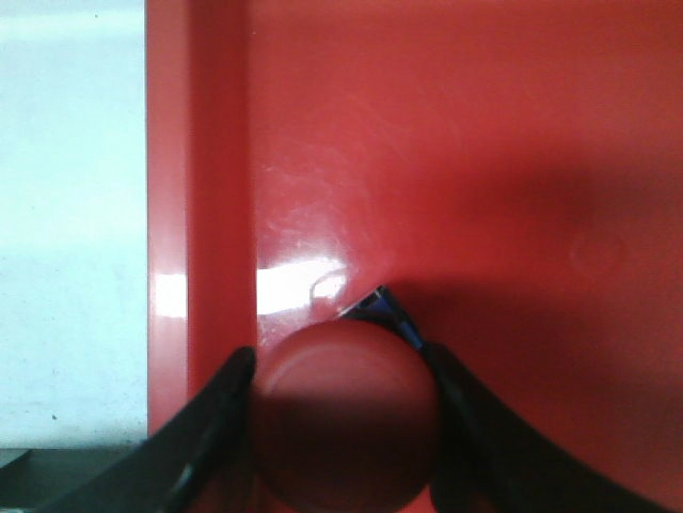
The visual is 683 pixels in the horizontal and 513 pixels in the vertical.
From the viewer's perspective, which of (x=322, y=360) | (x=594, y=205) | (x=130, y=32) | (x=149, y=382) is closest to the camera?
(x=322, y=360)

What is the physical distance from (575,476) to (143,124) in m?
0.18

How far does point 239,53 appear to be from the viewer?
0.18m

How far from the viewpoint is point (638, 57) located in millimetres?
176

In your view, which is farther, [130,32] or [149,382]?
[130,32]

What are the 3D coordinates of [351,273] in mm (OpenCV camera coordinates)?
(5, 10, 182)

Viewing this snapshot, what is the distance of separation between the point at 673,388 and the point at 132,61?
0.22 m

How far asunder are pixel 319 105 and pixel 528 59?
7.2 centimetres

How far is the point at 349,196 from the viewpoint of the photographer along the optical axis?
7.20 inches

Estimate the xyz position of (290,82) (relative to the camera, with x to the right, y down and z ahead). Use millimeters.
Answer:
(-17, -57, 185)

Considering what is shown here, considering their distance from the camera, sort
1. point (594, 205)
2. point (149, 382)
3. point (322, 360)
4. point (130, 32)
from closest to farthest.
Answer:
point (322, 360), point (149, 382), point (594, 205), point (130, 32)

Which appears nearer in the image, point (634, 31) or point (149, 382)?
point (149, 382)

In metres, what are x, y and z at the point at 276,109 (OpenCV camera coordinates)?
(-0.022, -0.047, 0.185)

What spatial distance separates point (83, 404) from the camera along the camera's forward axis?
0.620 feet

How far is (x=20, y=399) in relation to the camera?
191 mm

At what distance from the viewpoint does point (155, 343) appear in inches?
6.06

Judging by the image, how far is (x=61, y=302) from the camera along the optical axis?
192 millimetres

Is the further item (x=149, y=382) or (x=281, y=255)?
(x=281, y=255)

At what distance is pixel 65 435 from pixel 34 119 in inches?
4.58

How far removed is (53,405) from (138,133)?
103mm

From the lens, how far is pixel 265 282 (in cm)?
18.4

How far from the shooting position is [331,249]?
0.18 metres

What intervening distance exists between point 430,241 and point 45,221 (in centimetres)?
14.1
